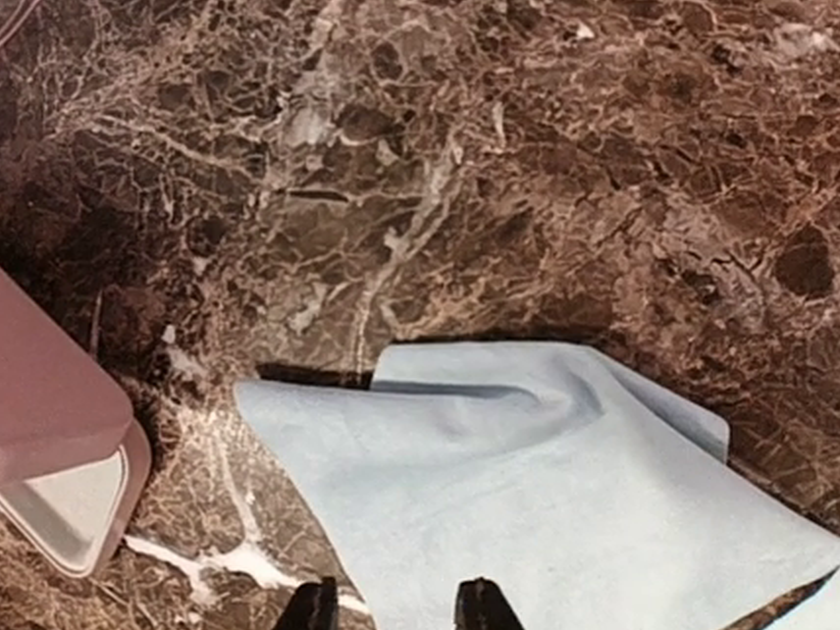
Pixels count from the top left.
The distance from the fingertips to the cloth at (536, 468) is 7.8 centimetres.
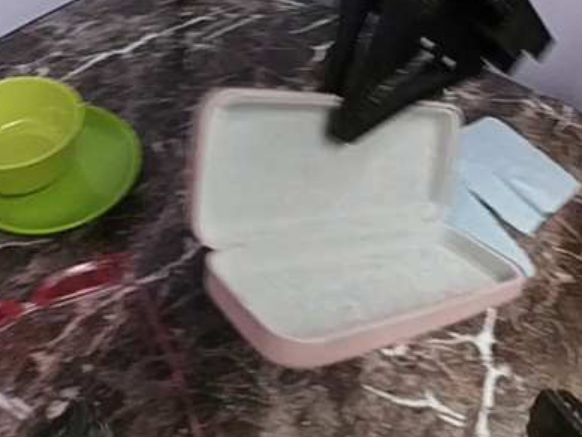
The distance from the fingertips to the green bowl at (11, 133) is 39.9 centimetres.
